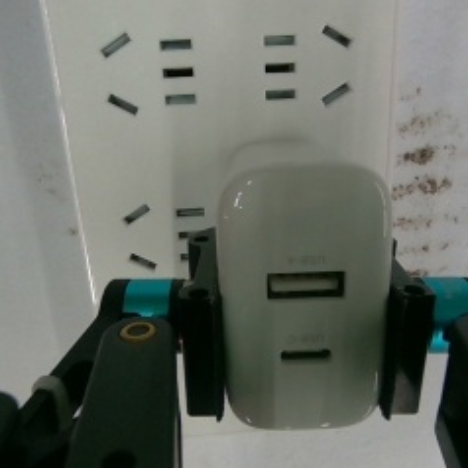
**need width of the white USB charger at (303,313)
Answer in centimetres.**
3.0 cm

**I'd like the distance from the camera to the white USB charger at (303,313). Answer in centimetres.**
7.7 cm

